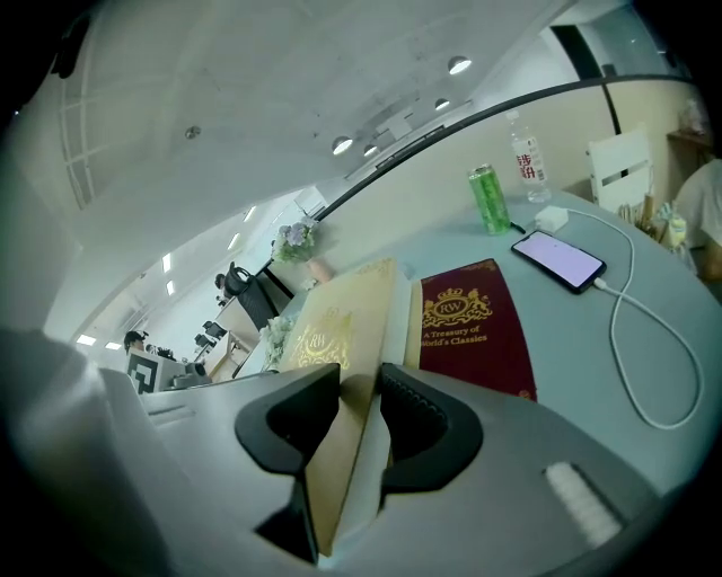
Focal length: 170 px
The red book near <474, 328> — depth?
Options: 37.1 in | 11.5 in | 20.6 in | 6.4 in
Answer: 6.4 in
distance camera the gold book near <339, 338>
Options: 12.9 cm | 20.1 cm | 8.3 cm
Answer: 12.9 cm
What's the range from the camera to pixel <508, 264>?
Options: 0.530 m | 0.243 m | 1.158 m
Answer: 0.243 m
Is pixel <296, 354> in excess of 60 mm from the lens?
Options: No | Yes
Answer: Yes
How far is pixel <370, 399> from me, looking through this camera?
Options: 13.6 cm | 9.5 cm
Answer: 9.5 cm
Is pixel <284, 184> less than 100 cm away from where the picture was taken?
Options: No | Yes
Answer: No
